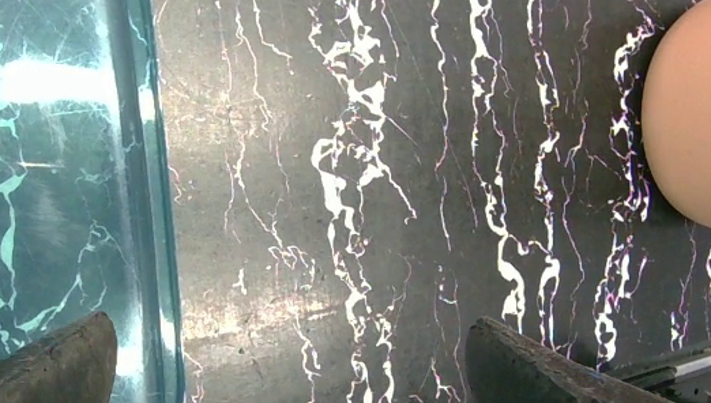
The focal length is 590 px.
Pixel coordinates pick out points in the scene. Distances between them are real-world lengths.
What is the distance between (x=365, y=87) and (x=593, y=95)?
21.5 cm

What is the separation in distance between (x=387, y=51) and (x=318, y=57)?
2.07 inches

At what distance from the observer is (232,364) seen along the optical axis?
35.5 cm

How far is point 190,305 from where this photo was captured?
34.2 cm

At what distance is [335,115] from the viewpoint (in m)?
0.391

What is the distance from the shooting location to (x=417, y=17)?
0.422 metres

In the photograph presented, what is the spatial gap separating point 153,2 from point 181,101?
0.185 feet

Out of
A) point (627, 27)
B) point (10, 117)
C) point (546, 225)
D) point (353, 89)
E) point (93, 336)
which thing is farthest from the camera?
point (627, 27)

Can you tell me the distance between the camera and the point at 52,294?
304 millimetres

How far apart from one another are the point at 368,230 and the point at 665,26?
34.3cm

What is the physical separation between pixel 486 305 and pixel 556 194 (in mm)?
109

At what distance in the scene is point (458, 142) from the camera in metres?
0.441

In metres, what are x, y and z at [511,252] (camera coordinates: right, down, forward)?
(0.120, 0.040, 0.468)

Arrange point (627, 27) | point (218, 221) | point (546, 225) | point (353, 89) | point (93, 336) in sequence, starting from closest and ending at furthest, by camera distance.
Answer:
1. point (93, 336)
2. point (218, 221)
3. point (353, 89)
4. point (546, 225)
5. point (627, 27)

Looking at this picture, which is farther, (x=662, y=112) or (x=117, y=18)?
(x=662, y=112)

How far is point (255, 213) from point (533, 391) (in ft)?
0.895

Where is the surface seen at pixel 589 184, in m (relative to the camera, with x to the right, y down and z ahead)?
(0.192, -0.013, 0.509)

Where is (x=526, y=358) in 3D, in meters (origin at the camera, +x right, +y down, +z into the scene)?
(0.032, 0.030, 0.113)

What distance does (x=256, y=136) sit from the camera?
0.364 metres

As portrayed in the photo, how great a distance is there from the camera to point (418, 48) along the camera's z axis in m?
0.423

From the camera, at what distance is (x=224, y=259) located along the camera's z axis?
35.3 centimetres

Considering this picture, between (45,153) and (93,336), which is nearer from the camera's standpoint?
(93,336)

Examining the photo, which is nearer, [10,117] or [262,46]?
[10,117]
